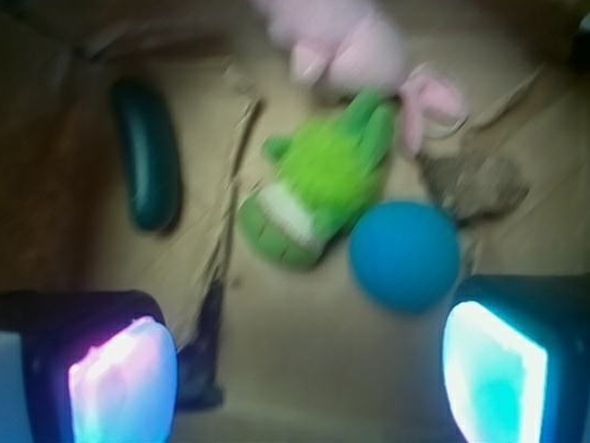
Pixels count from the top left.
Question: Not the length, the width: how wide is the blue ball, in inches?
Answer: around 1.6 in

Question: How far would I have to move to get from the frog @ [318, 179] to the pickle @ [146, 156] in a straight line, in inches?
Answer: around 3.1 in

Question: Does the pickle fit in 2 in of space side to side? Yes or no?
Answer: yes

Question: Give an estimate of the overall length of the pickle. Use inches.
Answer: around 2.9 in

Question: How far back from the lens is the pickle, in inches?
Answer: around 6.3 in

